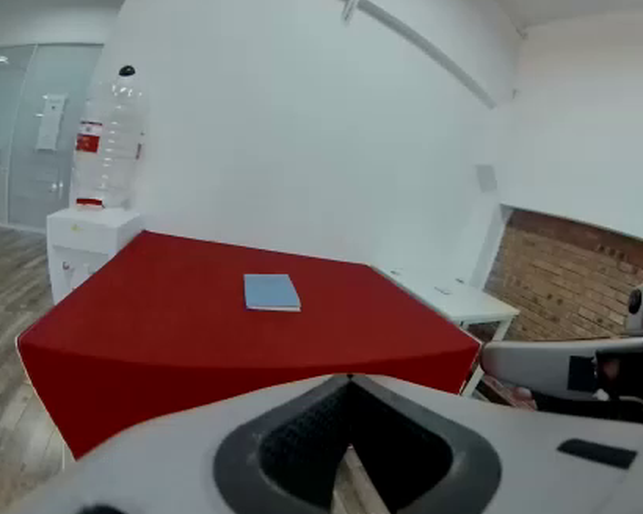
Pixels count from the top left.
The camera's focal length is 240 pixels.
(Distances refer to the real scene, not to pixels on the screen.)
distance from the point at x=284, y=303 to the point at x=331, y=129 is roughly 88 cm
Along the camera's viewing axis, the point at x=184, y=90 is 83 cm out.
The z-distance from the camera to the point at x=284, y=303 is 67 cm.
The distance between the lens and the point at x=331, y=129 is 109 cm.
